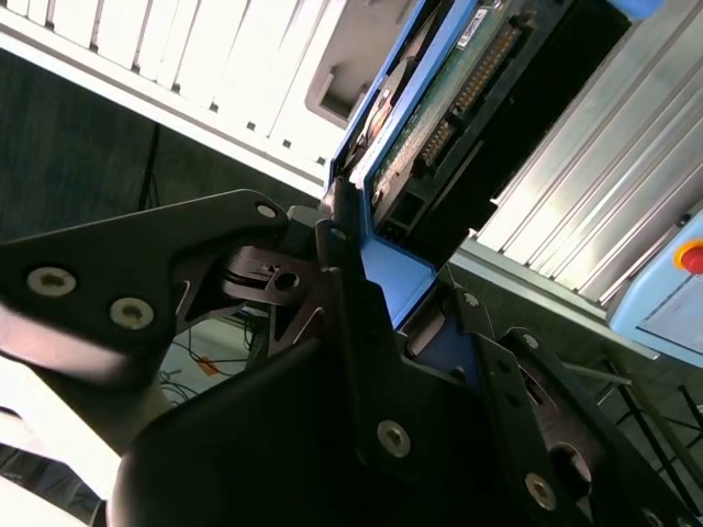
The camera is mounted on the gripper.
What's the depth of the surface at column 517, row 279 in this frame, in inches? Digits only.
21.2
Compared to the surface at column 330, row 336, how much farther from the lens is the surface at column 304, row 44, in inches? Digits only.
12.6
Give me the depth of the surface at column 502, row 246. (in inches) Digits only.
20.2
Is the surface at column 285, row 222 more remote from the camera than the surface at column 163, row 303? Answer yes or no.
yes
Depth of the surface at column 84, row 256 from the viewer, in inches? Digits only.
2.9
Say how far the surface at column 163, row 303 is from the surface at column 502, row 246. (in inches) Digits only.
19.3
